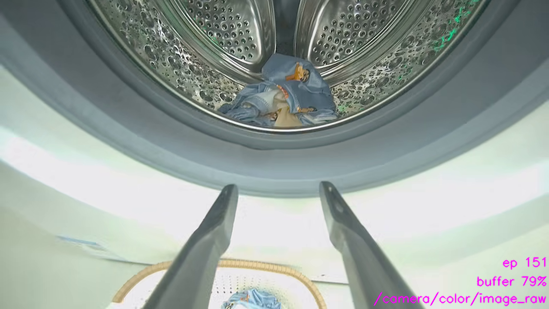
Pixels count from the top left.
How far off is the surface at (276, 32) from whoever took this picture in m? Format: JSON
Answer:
{"result_m": 0.404}
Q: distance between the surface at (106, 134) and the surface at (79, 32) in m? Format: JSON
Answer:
{"result_m": 0.078}
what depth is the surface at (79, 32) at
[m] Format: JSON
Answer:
{"result_m": 0.142}
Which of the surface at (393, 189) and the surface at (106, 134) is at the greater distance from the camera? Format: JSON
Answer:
{"result": "surface at (393, 189)"}
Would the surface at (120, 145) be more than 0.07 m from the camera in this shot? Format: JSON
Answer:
{"result": true}
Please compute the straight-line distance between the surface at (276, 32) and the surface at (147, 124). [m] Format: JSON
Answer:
{"result_m": 0.346}
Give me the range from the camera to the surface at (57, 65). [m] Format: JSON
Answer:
{"result_m": 0.124}
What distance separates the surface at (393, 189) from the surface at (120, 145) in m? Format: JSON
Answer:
{"result_m": 0.225}
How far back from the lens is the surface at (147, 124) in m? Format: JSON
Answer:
{"result_m": 0.163}
